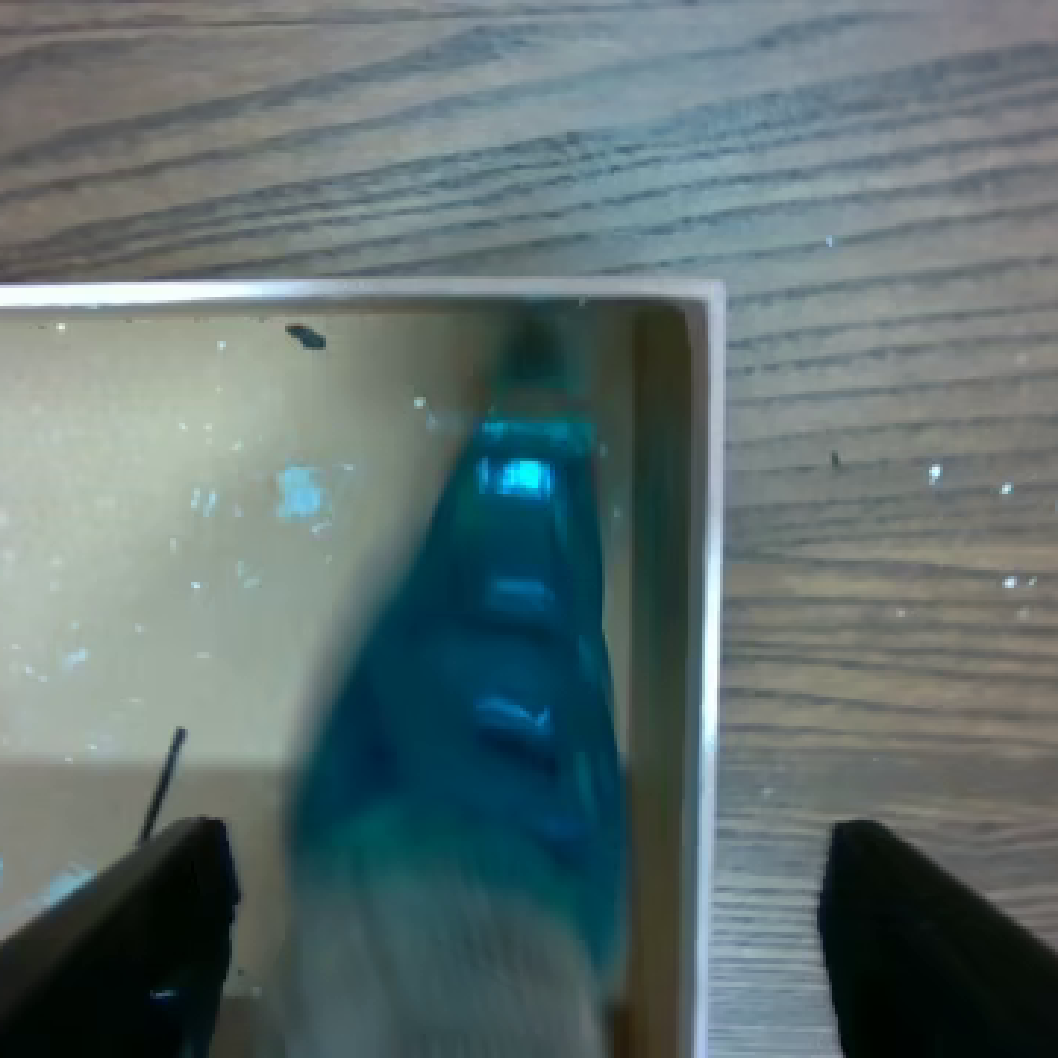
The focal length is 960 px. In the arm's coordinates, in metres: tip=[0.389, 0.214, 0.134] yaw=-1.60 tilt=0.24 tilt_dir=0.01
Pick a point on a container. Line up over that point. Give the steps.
Container: pixel (1, 524)
Spot straight below the gripper: (519, 558)
Error right in the picture ≈ -0.128 m
Error up in the picture ≈ 0.006 m
Picture right, in the arm's axes = (cos(yaw), sin(yaw)) = (cos(-1.60), sin(-1.60)) = (-0.029, -1.000)
Picture up, in the arm's axes = (-sin(yaw), cos(yaw)) = (1.000, -0.029)
Move = error right * picture right + error up * picture up = -0.128 * (-0.029, -1.000) + 0.006 * (1.000, -0.029) = (0.010, 0.128) m
Goal = tip + move = (0.389, 0.214) + (0.010, 0.128) = (0.399, 0.342) m
Distance to move = sqrt(0.010^2 + 0.128^2) = 0.128 m
Lined up before moving (within 0.02 m)? 0.128 >= 0.02, so no
